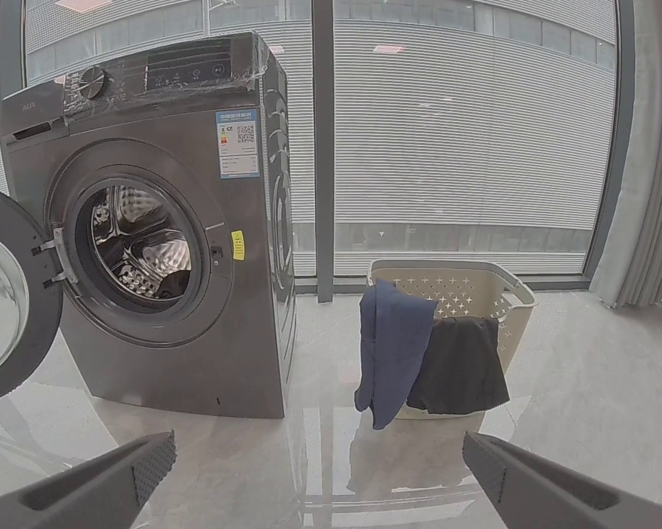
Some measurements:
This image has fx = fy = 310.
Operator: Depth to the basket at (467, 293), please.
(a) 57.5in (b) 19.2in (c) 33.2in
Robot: (c) 33.2in
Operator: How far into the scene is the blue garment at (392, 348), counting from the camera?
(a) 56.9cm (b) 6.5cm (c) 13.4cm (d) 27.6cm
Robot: (a) 56.9cm
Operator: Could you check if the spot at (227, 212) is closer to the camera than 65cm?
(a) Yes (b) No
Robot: (a) Yes
